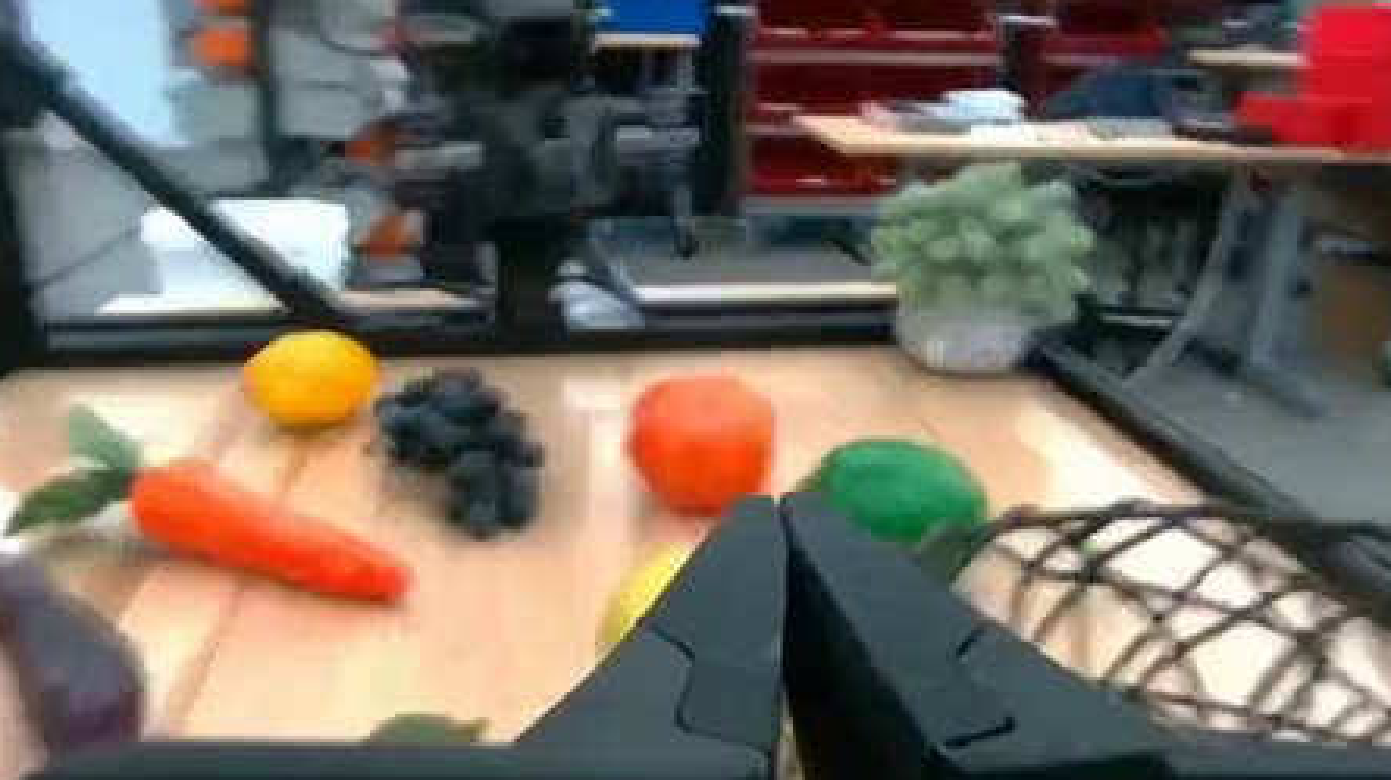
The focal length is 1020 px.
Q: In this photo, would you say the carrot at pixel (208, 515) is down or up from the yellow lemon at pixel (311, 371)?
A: down
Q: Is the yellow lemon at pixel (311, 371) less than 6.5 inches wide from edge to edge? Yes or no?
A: yes
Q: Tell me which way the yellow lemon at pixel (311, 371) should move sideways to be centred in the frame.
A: right
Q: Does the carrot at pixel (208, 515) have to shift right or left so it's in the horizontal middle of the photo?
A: right
